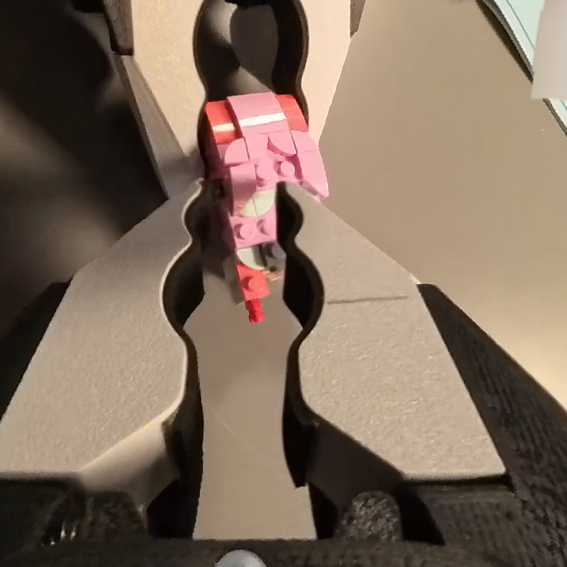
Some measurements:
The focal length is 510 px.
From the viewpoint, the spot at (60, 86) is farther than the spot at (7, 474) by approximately 11.8 cm.
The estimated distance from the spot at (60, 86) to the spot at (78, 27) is 2.7 cm.
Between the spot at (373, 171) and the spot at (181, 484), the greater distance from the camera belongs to the spot at (373, 171).
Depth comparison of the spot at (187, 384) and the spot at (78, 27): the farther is the spot at (78, 27).
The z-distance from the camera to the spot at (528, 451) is 7.2 cm.
